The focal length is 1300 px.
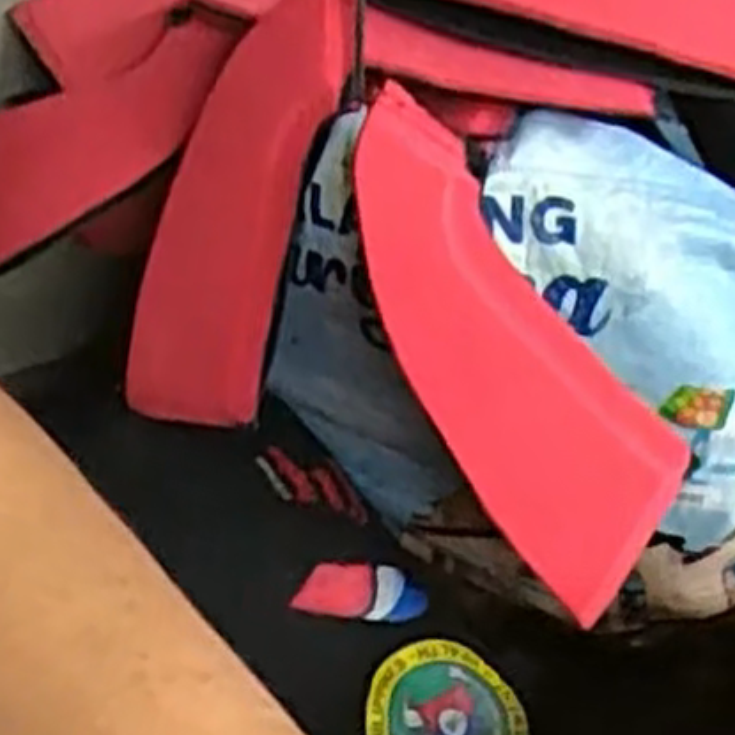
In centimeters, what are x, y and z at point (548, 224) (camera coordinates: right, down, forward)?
(6.2, -4.8, 45.4)

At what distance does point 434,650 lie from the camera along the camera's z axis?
20.29 inches

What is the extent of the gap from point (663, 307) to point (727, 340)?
1.24 inches

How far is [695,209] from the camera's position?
0.46 metres

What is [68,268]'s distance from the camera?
2.105 feet

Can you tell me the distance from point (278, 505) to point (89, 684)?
274 mm

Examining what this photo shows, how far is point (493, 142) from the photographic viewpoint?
0.45m

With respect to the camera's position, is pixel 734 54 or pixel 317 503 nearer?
pixel 734 54

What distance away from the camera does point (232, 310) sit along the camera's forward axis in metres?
0.50

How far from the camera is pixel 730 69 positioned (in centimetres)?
42.6

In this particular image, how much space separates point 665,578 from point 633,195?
0.521ft

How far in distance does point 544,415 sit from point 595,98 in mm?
108

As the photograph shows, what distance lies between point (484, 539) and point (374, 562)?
0.05 metres

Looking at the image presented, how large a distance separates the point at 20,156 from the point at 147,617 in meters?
0.34

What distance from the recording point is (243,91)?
0.49 m

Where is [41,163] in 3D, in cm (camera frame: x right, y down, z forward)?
(-13.7, -8.4, 56.3)

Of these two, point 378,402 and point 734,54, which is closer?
point 734,54

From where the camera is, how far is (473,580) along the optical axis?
1.898ft

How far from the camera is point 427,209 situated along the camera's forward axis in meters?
0.45

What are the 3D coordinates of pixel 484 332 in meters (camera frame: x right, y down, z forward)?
(0.041, -0.011, 0.456)
